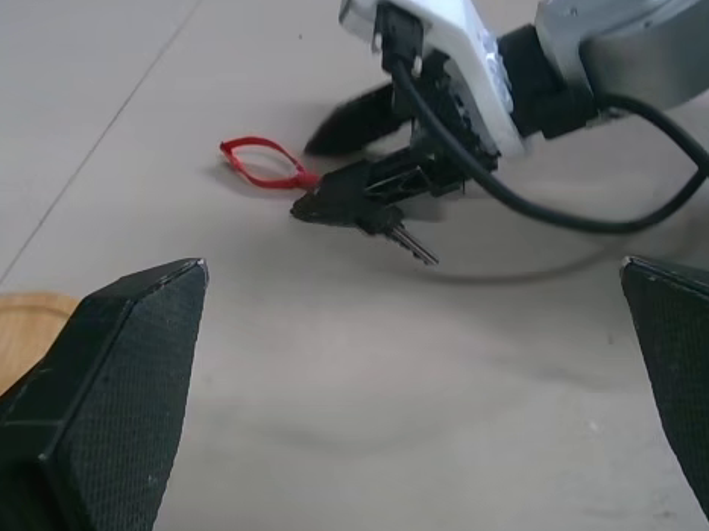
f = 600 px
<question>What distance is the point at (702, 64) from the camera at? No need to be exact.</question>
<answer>23 centimetres</answer>
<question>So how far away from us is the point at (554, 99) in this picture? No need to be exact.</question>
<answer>25 centimetres</answer>
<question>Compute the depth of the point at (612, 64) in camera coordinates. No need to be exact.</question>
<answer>24 centimetres</answer>
